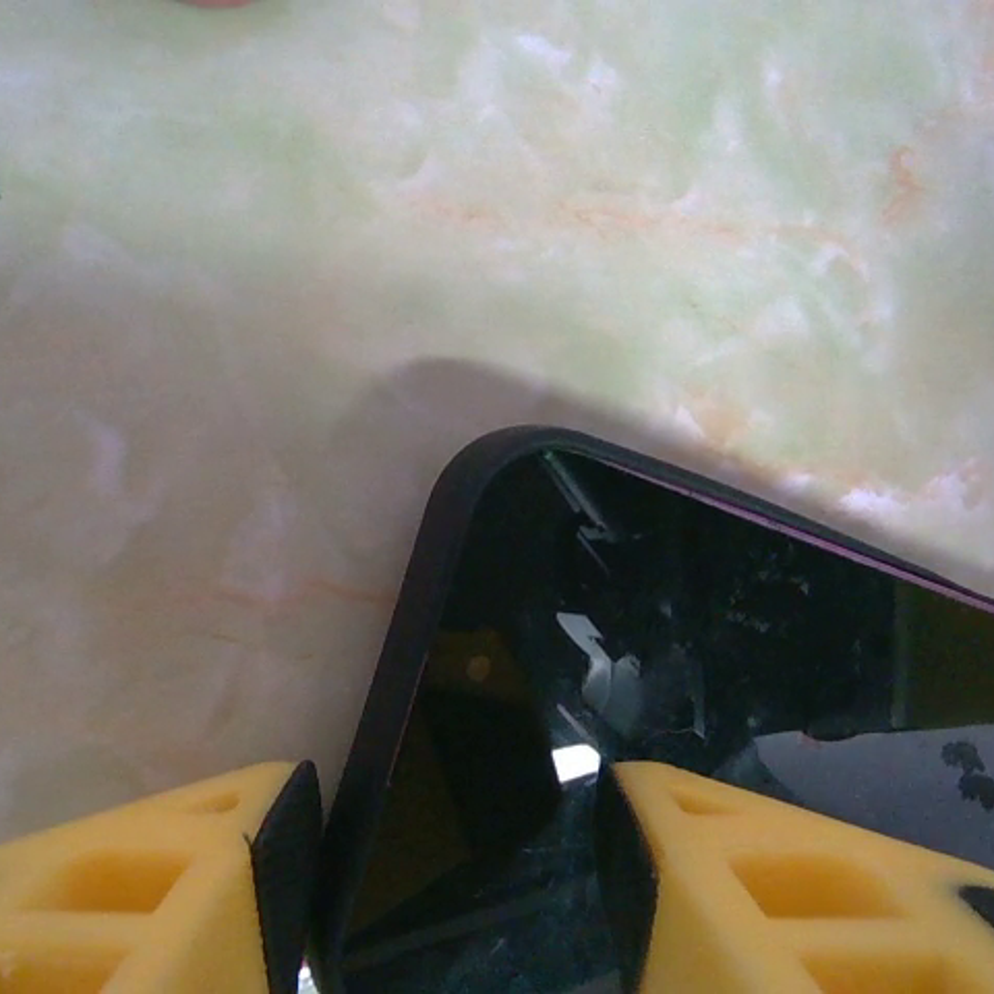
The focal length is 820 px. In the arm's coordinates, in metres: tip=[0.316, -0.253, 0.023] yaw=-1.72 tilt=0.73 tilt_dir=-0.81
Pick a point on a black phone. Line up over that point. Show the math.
Black phone: pixel (607, 605)
Where the gripper would land: (458, 750)
Gap right in the picture ~ 0.017 m
Gap up in the picture ~ 0.017 m
Picture right, in the arm's axes = (cos(yaw), sin(yaw)) = (cos(-1.72), sin(-1.72)) = (-0.149, -0.989)
Picture up, in the arm's axes = (-sin(yaw), cos(yaw)) = (0.989, -0.149)
Move = gap right * picture right + gap up * picture up = 0.017 * (-0.149, -0.989) + 0.017 * (0.989, -0.149) = (0.014, -0.019) m
Target = tip + move = (0.316, -0.253) + (0.014, -0.019) = (0.330, -0.272) m
Distance to move = sqrt(0.014**2 + (-0.019)**2) = 0.024 m
Lined up before moving (within 0.02 m)? 0.024 >= 0.02, so no
